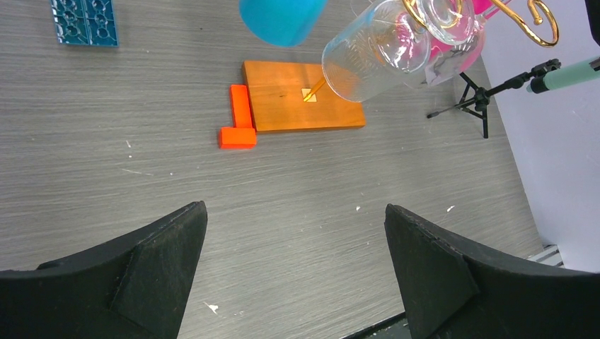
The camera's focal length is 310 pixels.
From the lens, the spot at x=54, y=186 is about 14 in away.
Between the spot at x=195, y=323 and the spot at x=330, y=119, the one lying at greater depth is the spot at x=330, y=119.
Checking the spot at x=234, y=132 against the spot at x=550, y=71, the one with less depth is the spot at x=234, y=132.
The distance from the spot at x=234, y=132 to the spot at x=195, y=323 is 10 in.
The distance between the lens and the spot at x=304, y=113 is 20 in.
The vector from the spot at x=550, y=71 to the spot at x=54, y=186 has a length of 30 in.
